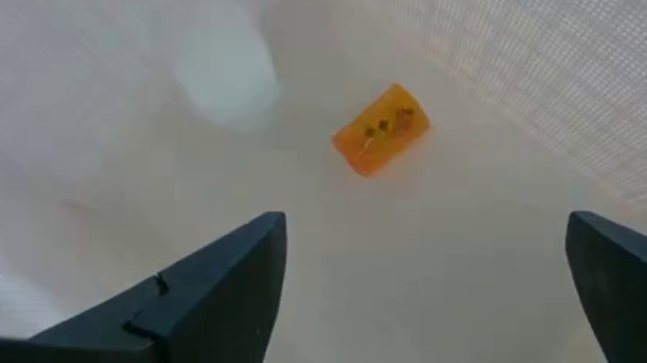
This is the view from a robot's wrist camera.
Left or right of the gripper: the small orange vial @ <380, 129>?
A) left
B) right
A)
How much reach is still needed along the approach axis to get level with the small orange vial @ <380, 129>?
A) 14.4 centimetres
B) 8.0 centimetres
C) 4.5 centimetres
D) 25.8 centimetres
D)
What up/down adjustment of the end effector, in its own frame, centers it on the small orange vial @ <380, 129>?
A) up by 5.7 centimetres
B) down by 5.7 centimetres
B)
